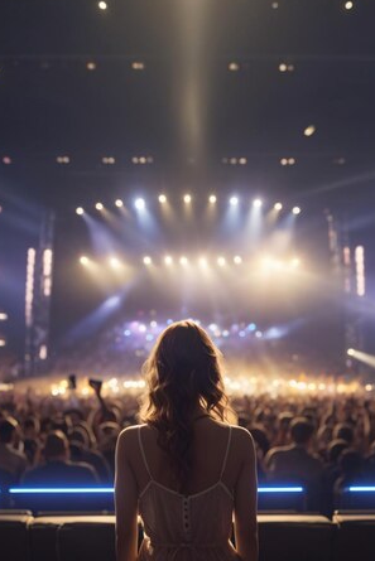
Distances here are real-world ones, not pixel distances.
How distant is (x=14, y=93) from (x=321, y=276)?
16.8m

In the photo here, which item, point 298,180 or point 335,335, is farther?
point 335,335

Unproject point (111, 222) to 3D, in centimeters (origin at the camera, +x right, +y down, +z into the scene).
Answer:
(-320, -245, 2734)

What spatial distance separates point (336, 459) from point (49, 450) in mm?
2546

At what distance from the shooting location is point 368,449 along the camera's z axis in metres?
7.44

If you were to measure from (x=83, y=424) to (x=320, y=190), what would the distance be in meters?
15.6

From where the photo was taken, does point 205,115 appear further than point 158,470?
Yes

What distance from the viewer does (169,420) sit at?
7.72 ft

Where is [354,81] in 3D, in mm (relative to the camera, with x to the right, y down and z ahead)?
(3657, -4378, 14203)

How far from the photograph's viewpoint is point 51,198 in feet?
73.5

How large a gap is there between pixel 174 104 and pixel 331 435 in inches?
385

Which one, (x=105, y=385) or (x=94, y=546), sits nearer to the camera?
(x=94, y=546)

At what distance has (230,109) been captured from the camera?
15628 mm

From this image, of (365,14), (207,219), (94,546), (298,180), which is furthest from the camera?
(207,219)

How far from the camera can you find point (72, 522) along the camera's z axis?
119 inches

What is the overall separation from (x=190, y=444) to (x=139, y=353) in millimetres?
26790

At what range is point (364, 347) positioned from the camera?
26449mm

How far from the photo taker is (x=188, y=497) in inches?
91.1

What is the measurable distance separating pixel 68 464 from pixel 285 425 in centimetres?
377

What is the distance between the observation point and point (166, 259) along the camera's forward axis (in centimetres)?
2925

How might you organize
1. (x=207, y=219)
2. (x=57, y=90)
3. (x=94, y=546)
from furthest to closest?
(x=207, y=219) → (x=57, y=90) → (x=94, y=546)

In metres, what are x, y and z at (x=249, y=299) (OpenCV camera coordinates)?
(2.81, 0.86, 29.42)

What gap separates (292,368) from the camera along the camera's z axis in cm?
2837
